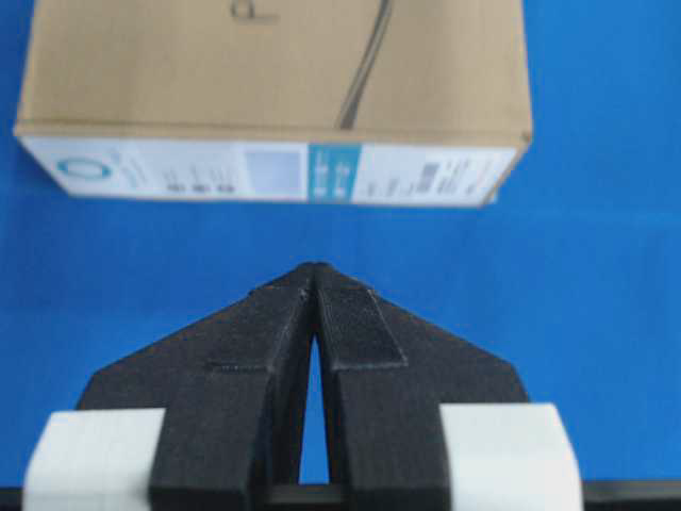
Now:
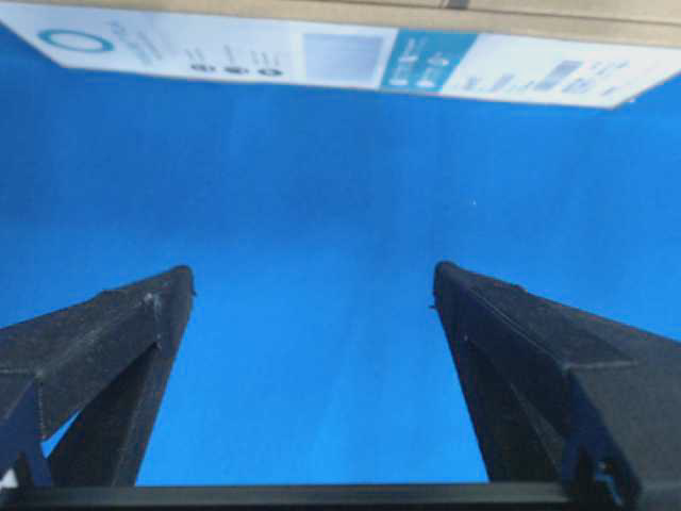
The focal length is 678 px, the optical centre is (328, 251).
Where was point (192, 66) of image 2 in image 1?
[168, 186]
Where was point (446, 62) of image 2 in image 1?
[348, 170]
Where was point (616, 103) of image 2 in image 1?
[481, 201]
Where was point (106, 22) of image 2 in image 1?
[107, 150]
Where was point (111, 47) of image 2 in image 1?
[109, 173]
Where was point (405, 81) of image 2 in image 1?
[325, 190]
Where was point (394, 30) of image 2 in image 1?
[305, 144]
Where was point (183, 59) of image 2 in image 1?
[162, 180]
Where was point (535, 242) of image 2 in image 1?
[435, 308]
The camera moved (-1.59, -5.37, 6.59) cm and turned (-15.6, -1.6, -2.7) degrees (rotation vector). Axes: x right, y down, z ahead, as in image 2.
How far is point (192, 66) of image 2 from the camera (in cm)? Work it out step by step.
In image 1: (168, 186)
Lens distortion: small
Without the rotation = (168, 186) rotated by (15.6, 1.6, 2.7) degrees = (186, -17)
Shift in y = -17 − 66 = -83 px
Pixels from centre = -17 − 251 = -268 px
Depth = (focal length × move down − pixels from centre × move ahead) ÷ shift = (678 × (-5.37) − (-268) × 6.59) ÷ (-83) = (-3640.86 − (-1766.12)) ÷ (-83) = -1874.74 ÷ (-83) = 22.6 cm
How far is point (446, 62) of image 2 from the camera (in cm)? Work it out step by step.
In image 1: (348, 170)
Lens distortion: small
Without the rotation = (348, 170) rotated by (15.6, 1.6, 2.7) degrees = (378, -27)
Shift in y = -27 − 62 = -89 px
Pixels from centre = -27 − 251 = -278 px
Depth = (focal length × move down − pixels from centre × move ahead) ÷ shift = (678 × (-5.37) − (-278) × 6.59) ÷ (-89) = (-3640.86 − (-1832.02)) ÷ (-89) = -1808.84 ÷ (-89) = 20.3 cm
